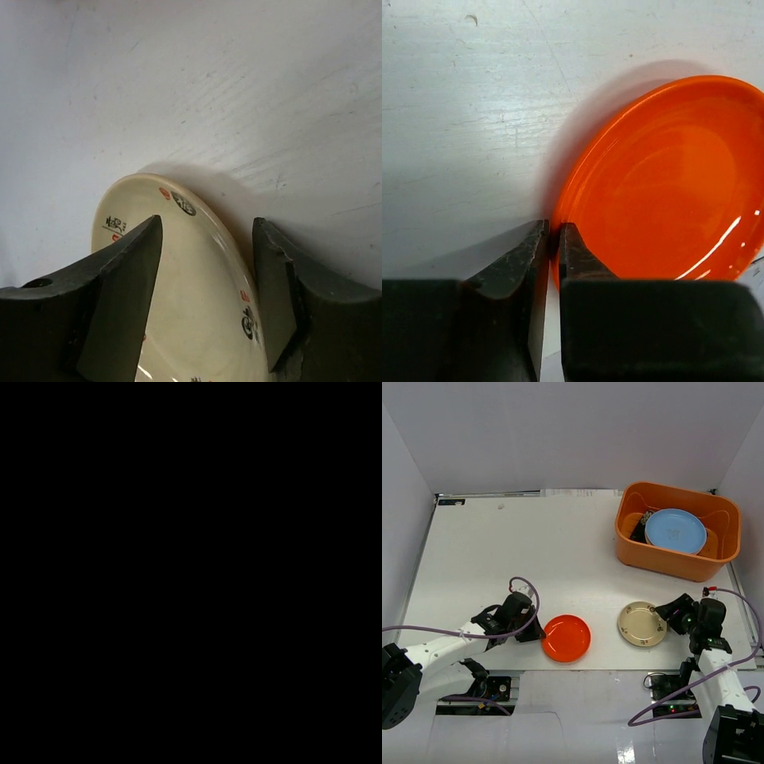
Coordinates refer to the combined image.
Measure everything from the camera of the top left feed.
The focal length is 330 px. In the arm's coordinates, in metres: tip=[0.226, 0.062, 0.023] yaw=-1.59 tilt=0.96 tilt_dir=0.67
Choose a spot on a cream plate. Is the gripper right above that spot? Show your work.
Cream plate: pixel (197, 316)
Going straight down, the gripper lands at: (217, 220)
Gap right in the picture ≈ -0.021 m
Gap up in the picture ≈ -0.064 m
Picture right, in the arm's axes = (cos(yaw), sin(yaw)) = (cos(-1.59), sin(-1.59)) = (-0.019, -1.000)
Picture up, in the arm's axes = (-sin(yaw), cos(yaw)) = (1.000, -0.019)
Move = gap right × picture right + gap up × picture up = -0.021 × (-0.019, -1.000) + (-0.064) × (1.000, -0.019) = (-0.064, 0.022) m
New position = tip + move = (0.226, 0.062) + (-0.064, 0.022) = (0.162, 0.084) m
Length of the move = √((-0.064)² + 0.022²) = 0.068 m
Lined up (within 0.02 m)? 0.068 ≥ 0.02, so no
